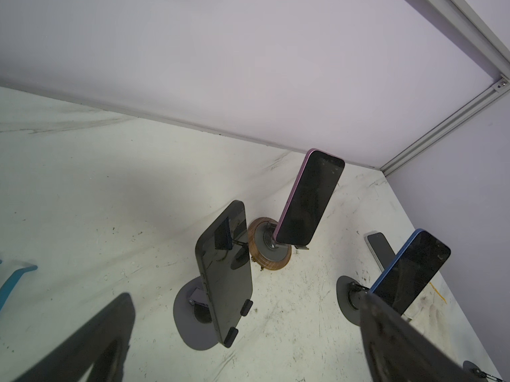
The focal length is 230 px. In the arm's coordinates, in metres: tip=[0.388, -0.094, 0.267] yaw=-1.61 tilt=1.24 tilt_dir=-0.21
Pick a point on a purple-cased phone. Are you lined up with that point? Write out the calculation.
Purple-cased phone: pixel (313, 150)
Going straight down, the gripper lands at: (155, 361)
Offset right in the image ≈ 0.126 m
Offset up in the image ≈ 0.211 m
Image right, in the arm's axes = (cos(yaw), sin(yaw)) = (cos(-1.61), sin(-1.61)) = (-0.039, -0.999)
Image up, in the arm's axes = (-sin(yaw), cos(yaw)) = (0.999, -0.039)
Move = offset right × image right + offset up × image up = 0.126 × (-0.039, -0.999) + 0.211 × (0.999, -0.039) = (0.206, -0.134) m
Target = tip + move = (0.388, -0.094) + (0.206, -0.134) = (0.594, -0.228) m
Length of the move = √(0.206² + (-0.134)²) = 0.246 m
Lined up (within 0.02 m)? 0.246 ≥ 0.02, so no
